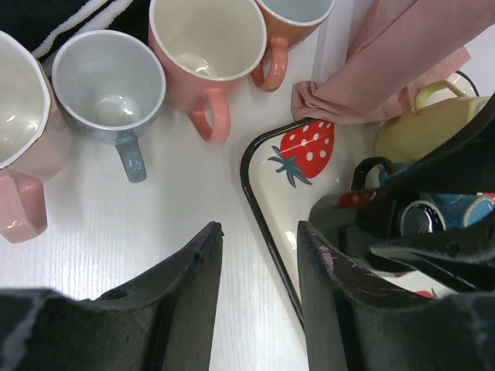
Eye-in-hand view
Which edge of the photo, right or left, is the grey-blue mug @ (108,73) farther from?
right

To measure how far the grey-blue mug @ (108,73) is from the gripper, holding the tape's zero end at the grey-blue mug @ (108,73), which way would the tape run as seen from the camera, right or left?
right

